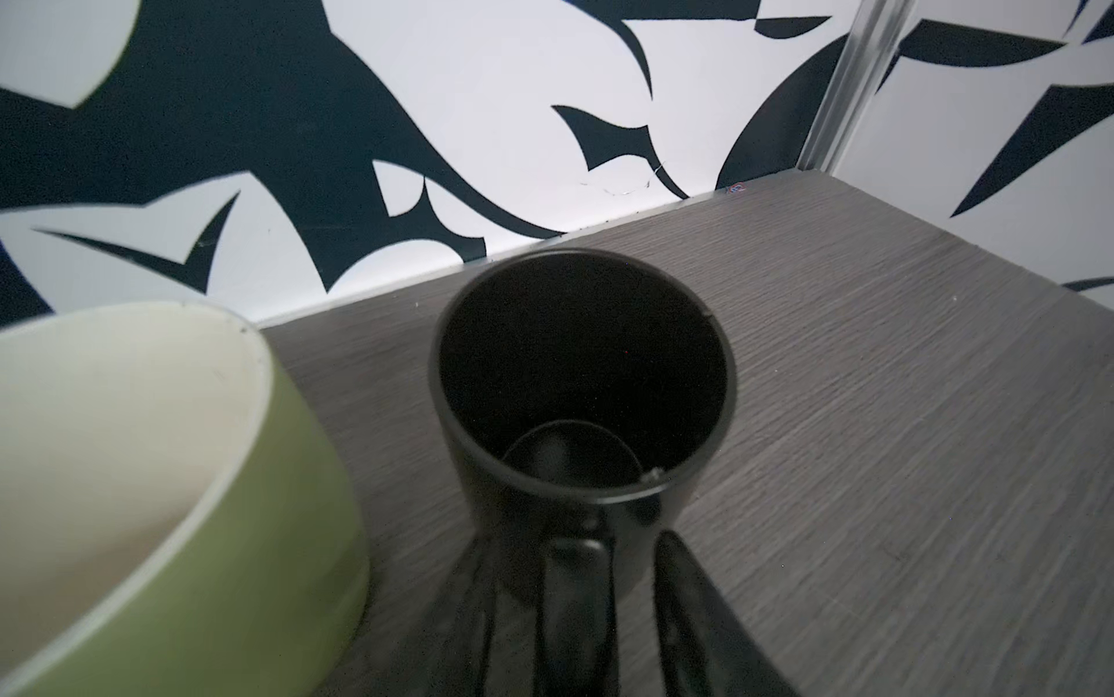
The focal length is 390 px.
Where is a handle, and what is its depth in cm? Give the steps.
Position in the image: (578, 651)
Opposite edges: (536, 617), (615, 617)
Apparent span = 615 - 536 = 79 px
Real span ≈ 1.6 cm
Distance = focal length * real span / apparent span = 390 * 1.6 / 79 = 7.9 cm
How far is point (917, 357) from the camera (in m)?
0.244
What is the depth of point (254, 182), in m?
0.226
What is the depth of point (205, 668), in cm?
7.2
